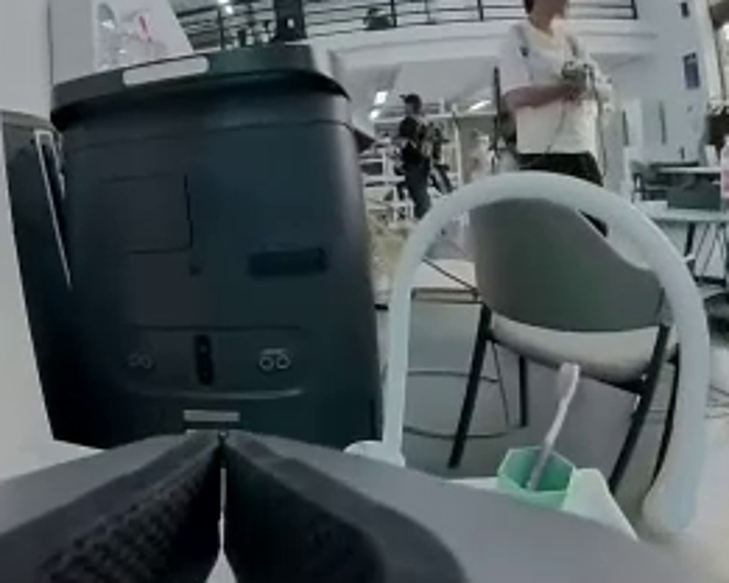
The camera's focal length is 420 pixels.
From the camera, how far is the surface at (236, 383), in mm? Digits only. 668
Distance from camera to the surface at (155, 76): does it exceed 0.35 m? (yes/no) Yes.
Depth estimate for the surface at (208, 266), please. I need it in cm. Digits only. 61.3
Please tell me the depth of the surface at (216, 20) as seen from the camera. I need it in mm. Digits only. 4829
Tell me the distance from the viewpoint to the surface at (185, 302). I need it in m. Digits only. 0.623
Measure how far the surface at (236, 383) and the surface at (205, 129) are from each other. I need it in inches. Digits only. 16.1
